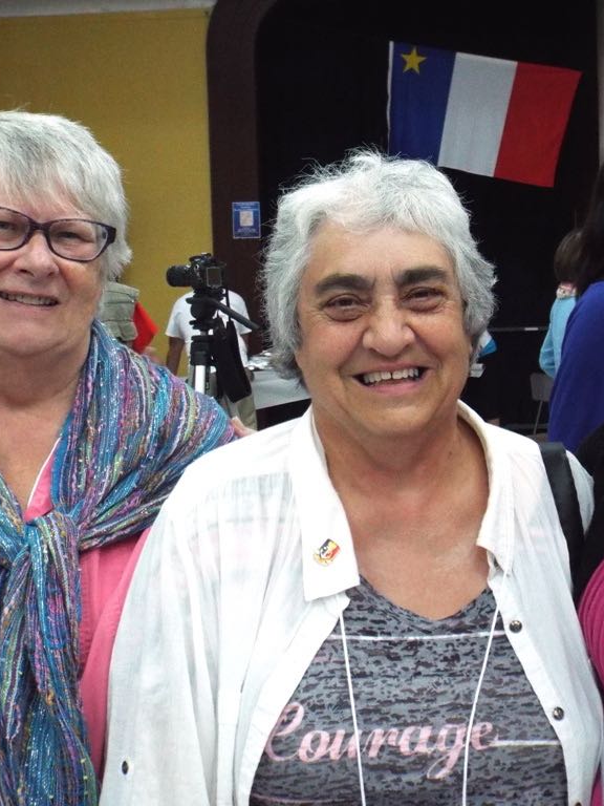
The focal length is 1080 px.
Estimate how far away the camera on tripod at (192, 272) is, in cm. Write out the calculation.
Endpoints: (165, 272), (223, 275)
Actual size: about 17.5 cm
Size in pixels = sqrt((223 - 165)^2 + (275 - 272)^2) = 58 px
Distance from the camera = focal length * actual size / size in pixels = 1080 * 17.5 / 58 = 325.9 cm
